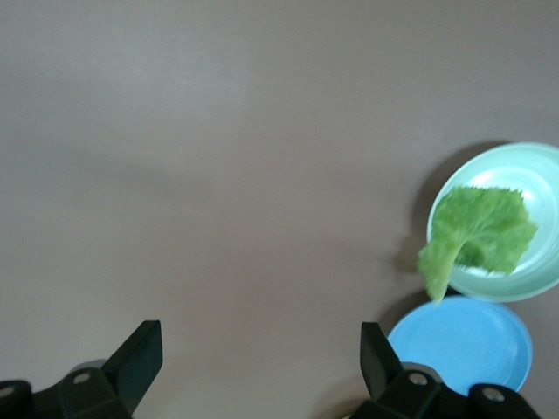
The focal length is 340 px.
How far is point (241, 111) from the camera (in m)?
0.415
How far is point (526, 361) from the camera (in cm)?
45.4
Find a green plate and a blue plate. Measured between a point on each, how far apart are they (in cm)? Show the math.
Green plate: at (541, 171), depth: about 40.2 cm
Blue plate: at (464, 345), depth: about 46.7 cm
Gap in the image plane: about 24.1 cm
Depth gap = 46.7 - 40.2 = 6.5 cm
Distance = sqrt(gap in the image plane^2 + depth gap^2) = sqrt(24.1^2 + 6.5^2) = 25.0 cm
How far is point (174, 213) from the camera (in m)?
0.452
